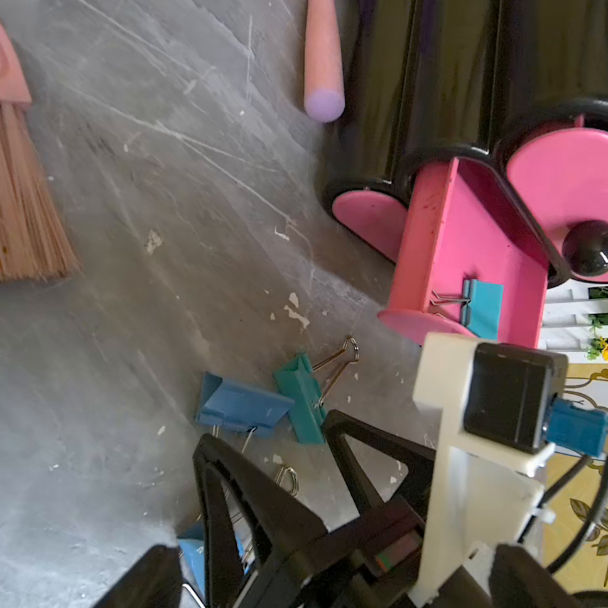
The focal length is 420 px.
Q: How far is the pink brush from the end of the gripper fingers? Report lengths in inches.
A: The gap between the jaw tips and the pink brush is about 9.9 in.
Q: In gripper-forward terms, how far away is the teal binder clip at (298,385) from the tips? Report lengths in inches.
A: Counting only the direction the gripper points, the teal binder clip at (298,385) is ahead of the jaw tips by 6.1 in.
Q: With respect to the gripper, is the teal binder clip at (298,385) located on the left or on the right?
A: In this image, the teal binder clip at (298,385) sits on the gripper's left.
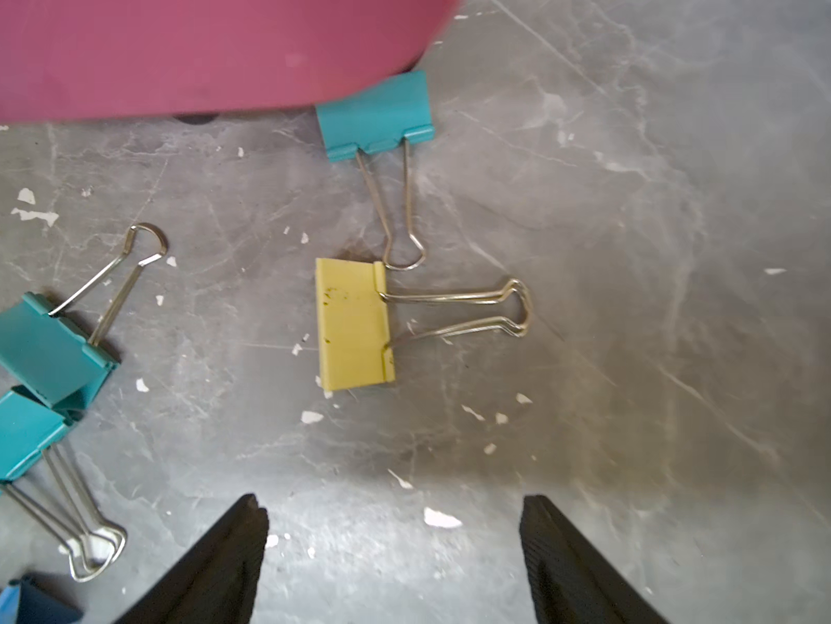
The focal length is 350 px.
Q: How far is the teal clip at (367,122) from the end of the gripper fingers? Report lengths in inches.
A: The gap between the jaw tips and the teal clip at (367,122) is about 5.8 in.
